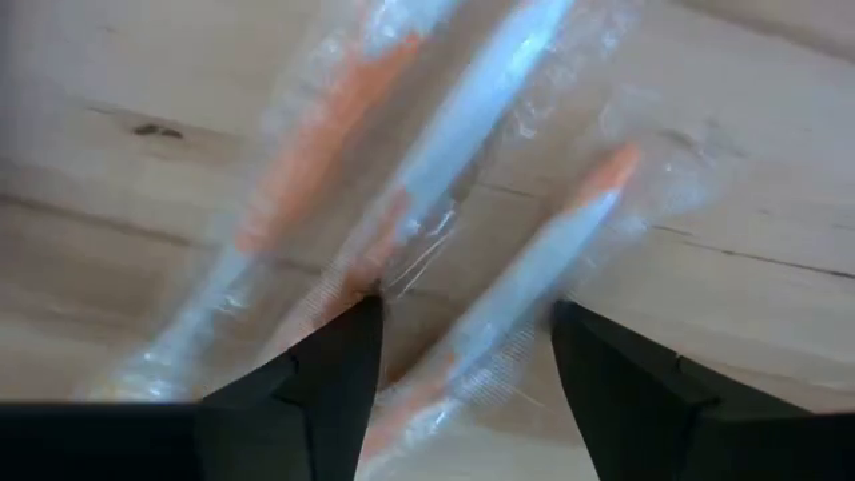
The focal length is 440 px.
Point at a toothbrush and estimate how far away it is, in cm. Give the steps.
Pixel: (490, 82)
Endpoints: (400, 169), (440, 198)
Size in pixels = √((440 − 400)² + (198 − 169)²) = 49 px
True size ≈ 1.1 cm
Depth = focal length × true size ÷ size in pixels = 440 × 1.1 ÷ 49 = 9.9 cm
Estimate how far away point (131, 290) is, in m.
0.11
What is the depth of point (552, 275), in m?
0.11
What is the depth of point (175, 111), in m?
0.10
